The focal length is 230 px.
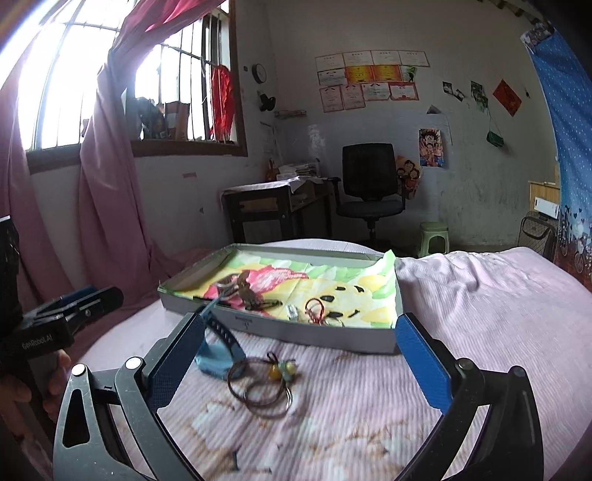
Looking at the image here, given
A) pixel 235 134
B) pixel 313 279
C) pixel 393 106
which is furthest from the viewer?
pixel 393 106

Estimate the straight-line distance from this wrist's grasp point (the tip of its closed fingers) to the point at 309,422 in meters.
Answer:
0.12

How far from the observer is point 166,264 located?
30.31 inches

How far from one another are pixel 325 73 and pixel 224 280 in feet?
7.65

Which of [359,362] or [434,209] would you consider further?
[434,209]

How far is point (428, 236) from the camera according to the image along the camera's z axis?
1584 millimetres

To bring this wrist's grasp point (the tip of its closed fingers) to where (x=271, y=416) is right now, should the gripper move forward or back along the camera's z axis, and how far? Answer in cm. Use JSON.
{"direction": "forward", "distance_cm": 3.4}

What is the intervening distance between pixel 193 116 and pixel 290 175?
83.4cm

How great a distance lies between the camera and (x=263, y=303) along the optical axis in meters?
0.34

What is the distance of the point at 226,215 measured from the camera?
4.076ft

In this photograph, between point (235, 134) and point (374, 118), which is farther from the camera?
point (374, 118)

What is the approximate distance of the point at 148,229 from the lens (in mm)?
752

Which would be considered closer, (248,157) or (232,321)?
(232,321)

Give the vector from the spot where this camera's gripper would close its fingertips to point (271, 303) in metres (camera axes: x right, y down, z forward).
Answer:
(-0.042, 0.046, 0.210)

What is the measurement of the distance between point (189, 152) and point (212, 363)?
104.5 centimetres

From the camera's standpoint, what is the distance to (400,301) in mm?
272

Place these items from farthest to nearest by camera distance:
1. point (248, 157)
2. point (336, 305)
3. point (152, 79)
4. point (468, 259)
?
point (248, 157)
point (152, 79)
point (468, 259)
point (336, 305)

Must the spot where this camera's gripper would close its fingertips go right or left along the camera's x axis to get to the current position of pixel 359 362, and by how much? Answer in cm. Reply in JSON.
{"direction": "right", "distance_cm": 6.7}

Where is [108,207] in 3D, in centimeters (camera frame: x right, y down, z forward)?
(-56.2, -12.5, 49.5)

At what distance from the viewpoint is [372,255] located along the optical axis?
17.79 inches

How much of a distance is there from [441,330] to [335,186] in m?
1.60

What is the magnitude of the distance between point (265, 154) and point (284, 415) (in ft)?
5.92

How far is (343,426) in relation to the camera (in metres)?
0.15

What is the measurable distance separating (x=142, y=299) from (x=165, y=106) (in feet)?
2.88

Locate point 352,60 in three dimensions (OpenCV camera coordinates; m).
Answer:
(0.549, -1.887, 1.627)

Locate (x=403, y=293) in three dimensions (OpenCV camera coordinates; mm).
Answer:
(190, 79, 372)

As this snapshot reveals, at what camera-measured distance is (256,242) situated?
59.14 inches
